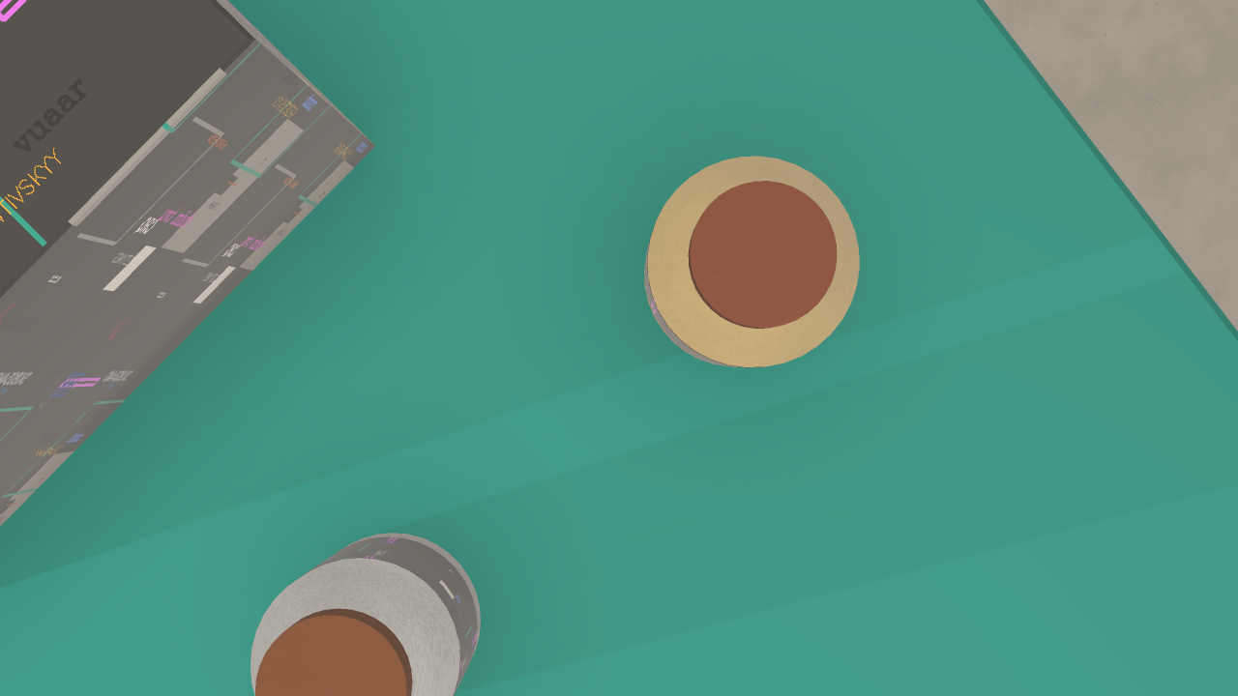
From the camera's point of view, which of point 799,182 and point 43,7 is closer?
point 43,7

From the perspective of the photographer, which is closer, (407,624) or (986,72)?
(407,624)

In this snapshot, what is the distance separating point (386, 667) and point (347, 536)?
134 mm

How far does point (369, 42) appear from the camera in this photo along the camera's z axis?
2.002 feet

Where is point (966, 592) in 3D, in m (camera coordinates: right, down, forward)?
(0.088, 0.062, 0.609)

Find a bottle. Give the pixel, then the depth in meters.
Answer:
[751, 263], 0.493 meters

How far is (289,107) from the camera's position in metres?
0.480

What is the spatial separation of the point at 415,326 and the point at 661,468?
72mm

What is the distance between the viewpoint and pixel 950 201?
61.0cm

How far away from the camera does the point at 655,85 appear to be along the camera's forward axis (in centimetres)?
61.0

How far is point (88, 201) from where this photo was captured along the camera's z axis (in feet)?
1.337

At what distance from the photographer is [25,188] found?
0.407 meters

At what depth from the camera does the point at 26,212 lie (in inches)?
16.04

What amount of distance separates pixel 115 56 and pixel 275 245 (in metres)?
0.199

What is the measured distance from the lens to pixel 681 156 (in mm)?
610

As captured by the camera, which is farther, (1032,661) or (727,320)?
(1032,661)

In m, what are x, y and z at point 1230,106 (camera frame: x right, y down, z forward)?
(0.372, -0.147, 1.469)

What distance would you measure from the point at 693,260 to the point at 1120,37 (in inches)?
40.67
